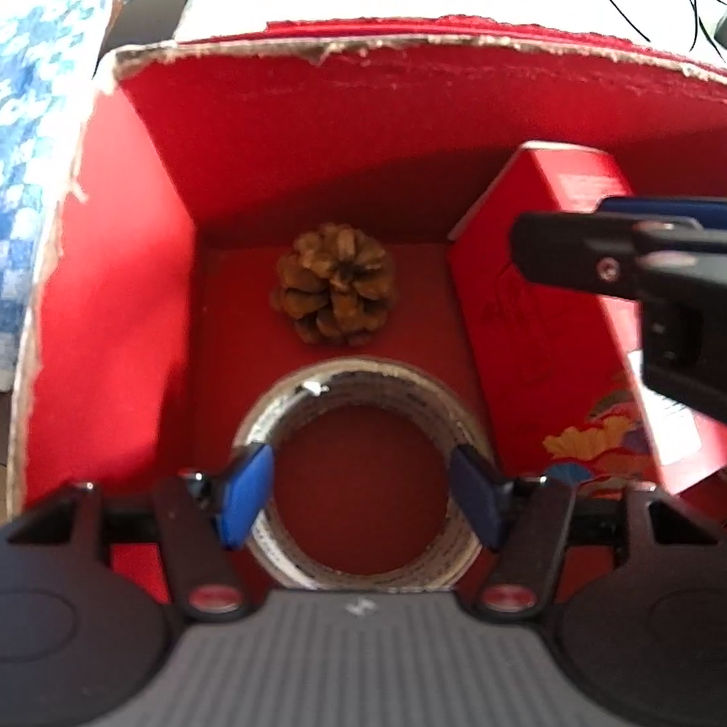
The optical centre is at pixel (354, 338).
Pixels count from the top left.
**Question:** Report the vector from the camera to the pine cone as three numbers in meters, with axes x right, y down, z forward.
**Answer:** (-0.009, -0.018, 0.198)

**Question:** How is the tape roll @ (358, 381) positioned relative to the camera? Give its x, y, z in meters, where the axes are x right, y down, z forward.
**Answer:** (0.000, 0.020, 0.183)

